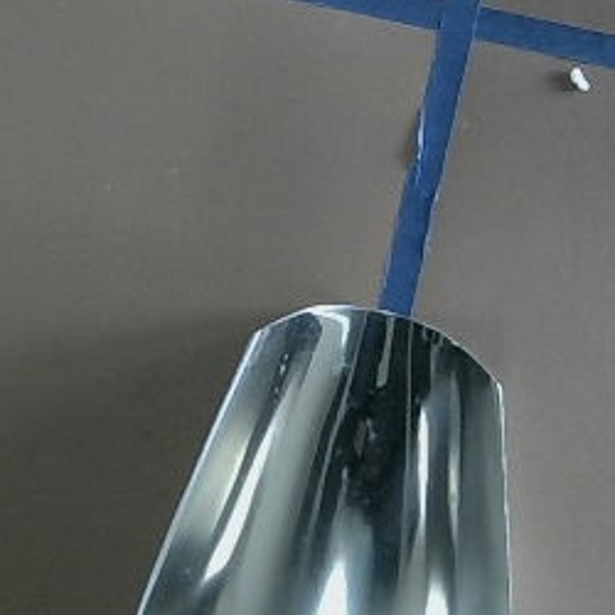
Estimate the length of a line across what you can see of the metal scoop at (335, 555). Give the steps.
Physical size ≈ 9.3 cm
Edge pixels: (161, 555), (505, 555)
Apparent size = 505 − 161 = 344 px
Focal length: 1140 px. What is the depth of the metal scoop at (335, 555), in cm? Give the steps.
Depth = focal length × physical size ÷ apparent size = 1140 × 9.3 ÷ 344 = 30.8 cm
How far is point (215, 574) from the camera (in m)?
0.300
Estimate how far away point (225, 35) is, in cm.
33.7
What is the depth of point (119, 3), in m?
0.337
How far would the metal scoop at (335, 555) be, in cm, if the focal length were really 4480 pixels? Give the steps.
Depth = focal length × physical size ÷ apparent size = 4480 × 9.3 ÷ 344 = 121.1 cm
